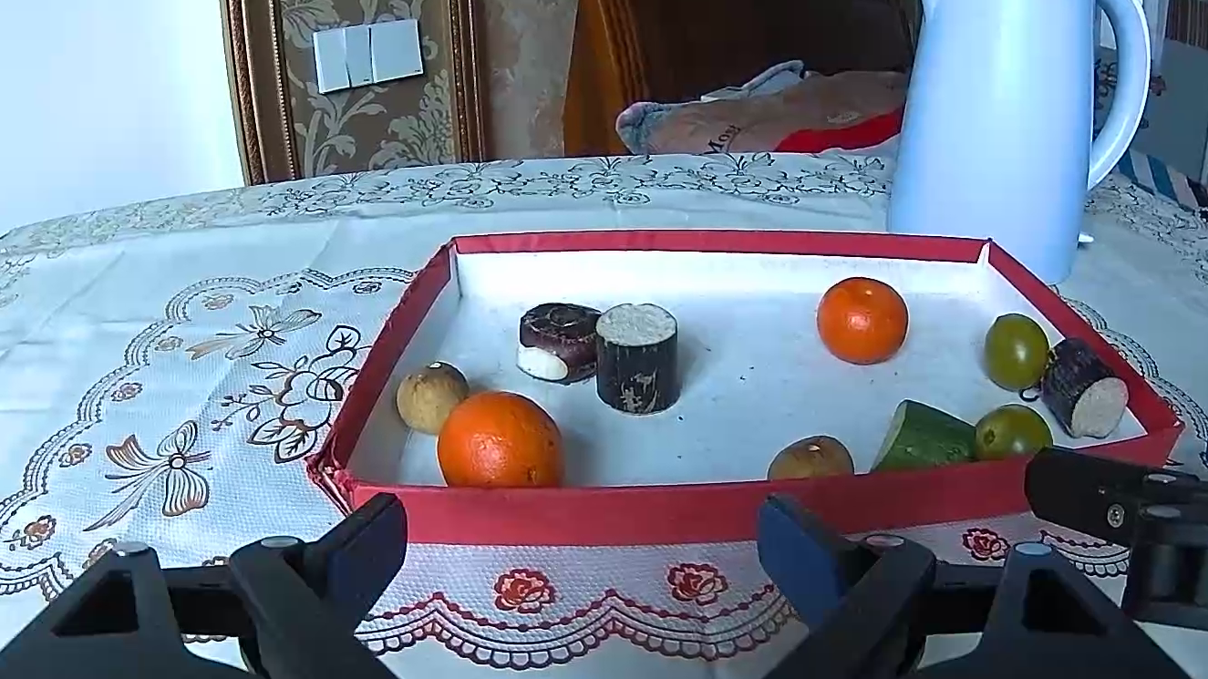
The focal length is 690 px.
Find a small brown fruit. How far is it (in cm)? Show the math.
Pixel: (431, 396)
Opposite edges: (406, 425), (452, 365)
Apparent size = sqrt((452 - 406)^2 + (425 - 365)^2) = 76 px
Physical size ≈ 2.9 cm
Depth = focal length * physical size / apparent size = 690 * 2.9 / 76 = 26.3 cm
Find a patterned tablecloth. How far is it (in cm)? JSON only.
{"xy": [133, 372], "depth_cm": 31.3}
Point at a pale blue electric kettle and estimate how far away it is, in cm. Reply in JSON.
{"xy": [1009, 97], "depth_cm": 35.1}
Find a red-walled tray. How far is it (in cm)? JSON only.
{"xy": [580, 512], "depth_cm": 19.9}
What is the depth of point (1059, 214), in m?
0.372
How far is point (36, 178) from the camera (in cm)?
68.1
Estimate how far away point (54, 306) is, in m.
0.391
